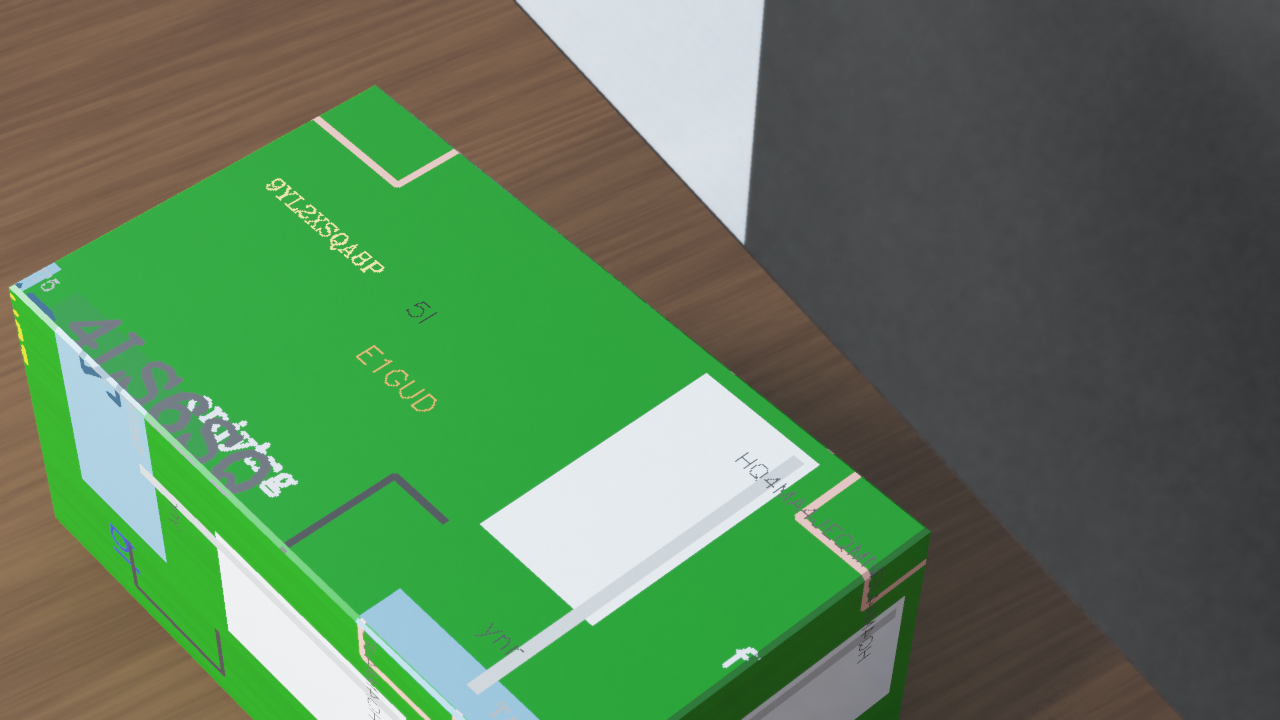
Comparing the surface at (x=156, y=277) with the surface at (x=1194, y=679), the object at greater depth is the surface at (x=1194, y=679).
The camera sees the surface at (x=978, y=612) at a depth of 49.2 centimetres.
In this image, the depth of the surface at (x=206, y=289) is roughly 45.5 centimetres.
The surface at (x=63, y=44) sits 59.1 centimetres from the camera.
